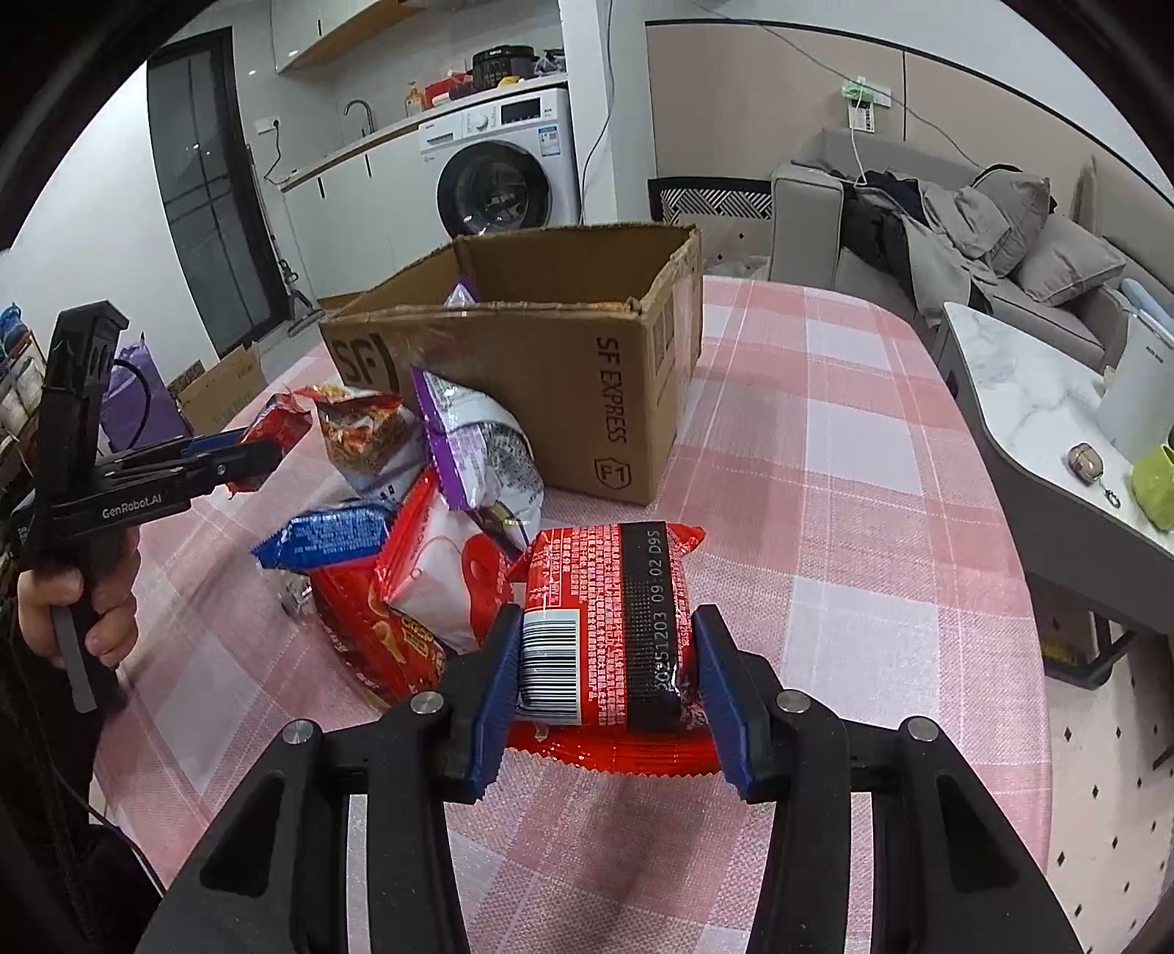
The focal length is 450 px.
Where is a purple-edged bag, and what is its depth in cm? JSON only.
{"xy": [478, 448], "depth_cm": 20.2}
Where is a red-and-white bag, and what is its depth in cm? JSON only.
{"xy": [441, 588], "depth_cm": 16.6}
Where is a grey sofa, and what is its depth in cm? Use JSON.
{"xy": [810, 232], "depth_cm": 122.9}
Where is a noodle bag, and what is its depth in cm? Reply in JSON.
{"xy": [367, 434], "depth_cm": 20.9}
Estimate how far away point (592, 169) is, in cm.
153.7
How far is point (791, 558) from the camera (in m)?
0.23
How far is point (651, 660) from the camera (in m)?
0.10
